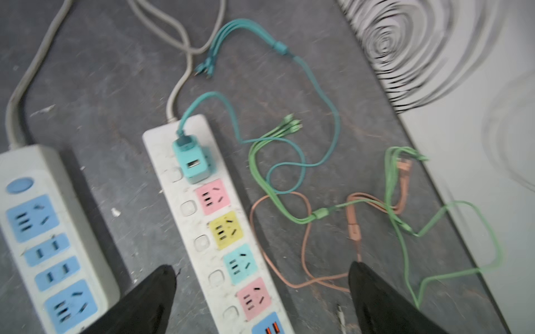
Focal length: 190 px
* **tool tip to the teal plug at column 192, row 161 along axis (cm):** 11.3
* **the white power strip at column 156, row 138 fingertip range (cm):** 20.3
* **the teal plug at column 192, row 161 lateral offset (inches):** left 2.7
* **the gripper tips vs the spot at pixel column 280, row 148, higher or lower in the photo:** lower
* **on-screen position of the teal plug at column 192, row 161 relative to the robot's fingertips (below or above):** above
